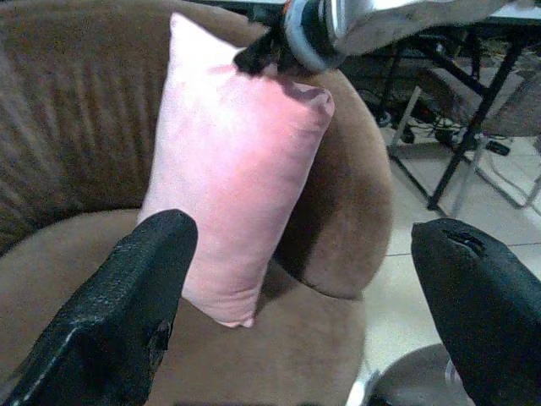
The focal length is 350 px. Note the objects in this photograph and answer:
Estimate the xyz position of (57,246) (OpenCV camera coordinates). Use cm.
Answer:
(-38.8, 7.7, 61.0)

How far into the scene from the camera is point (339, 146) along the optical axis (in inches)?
20.54

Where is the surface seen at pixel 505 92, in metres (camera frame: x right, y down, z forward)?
(0.694, -0.334, 1.029)

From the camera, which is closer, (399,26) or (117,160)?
(399,26)

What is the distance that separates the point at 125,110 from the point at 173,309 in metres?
0.60

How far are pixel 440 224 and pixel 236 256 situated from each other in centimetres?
39.9

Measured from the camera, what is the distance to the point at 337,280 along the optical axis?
569 millimetres

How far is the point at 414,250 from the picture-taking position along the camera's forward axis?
0.10 meters

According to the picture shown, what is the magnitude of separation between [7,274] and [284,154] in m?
0.51

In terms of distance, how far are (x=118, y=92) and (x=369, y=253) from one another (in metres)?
0.50

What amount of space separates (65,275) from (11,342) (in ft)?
0.38

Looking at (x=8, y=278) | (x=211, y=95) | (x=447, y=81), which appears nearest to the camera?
(x=211, y=95)

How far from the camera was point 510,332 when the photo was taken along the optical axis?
6.6 centimetres

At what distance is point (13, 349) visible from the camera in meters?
0.46

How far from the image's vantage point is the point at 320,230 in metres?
0.54

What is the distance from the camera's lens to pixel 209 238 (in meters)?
0.47

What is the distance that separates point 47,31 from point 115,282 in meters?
0.67

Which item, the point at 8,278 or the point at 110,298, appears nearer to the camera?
the point at 110,298

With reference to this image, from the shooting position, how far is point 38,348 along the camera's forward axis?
0.06 metres

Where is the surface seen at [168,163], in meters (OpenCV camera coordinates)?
(-0.150, -0.056, 0.486)

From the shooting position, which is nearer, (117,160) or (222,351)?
(222,351)

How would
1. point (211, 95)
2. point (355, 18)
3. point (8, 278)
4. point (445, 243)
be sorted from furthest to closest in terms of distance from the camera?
point (8, 278), point (211, 95), point (355, 18), point (445, 243)

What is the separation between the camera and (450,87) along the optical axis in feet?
3.90
